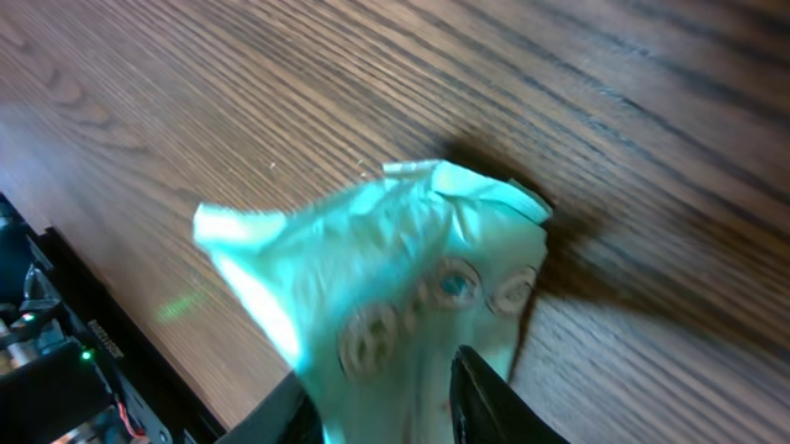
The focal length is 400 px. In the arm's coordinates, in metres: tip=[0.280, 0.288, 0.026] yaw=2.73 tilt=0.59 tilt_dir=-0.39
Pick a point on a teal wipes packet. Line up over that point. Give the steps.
Teal wipes packet: pixel (379, 278)
Where the gripper would land: (390, 367)
Gap right in the picture ≈ -0.001 m
Gap up in the picture ≈ 0.026 m
Picture right, in the arm's axes = (cos(yaw), sin(yaw)) = (cos(2.73), sin(2.73)) = (-0.916, 0.400)
Picture up, in the arm's axes = (-sin(yaw), cos(yaw)) = (-0.400, -0.916)
Move = gap right × picture right + gap up × picture up = -0.001 × (-0.916, 0.400) + 0.026 × (-0.400, -0.916) = (-0.009, -0.024) m
New position = tip + move = (0.280, 0.288) + (-0.009, -0.024) = (0.271, 0.264) m
Distance to move = √((-0.009)² + (-0.024)²) = 0.026 m
Lined up before the move (within 0.02 m)? 0.026 ≥ 0.02, so no
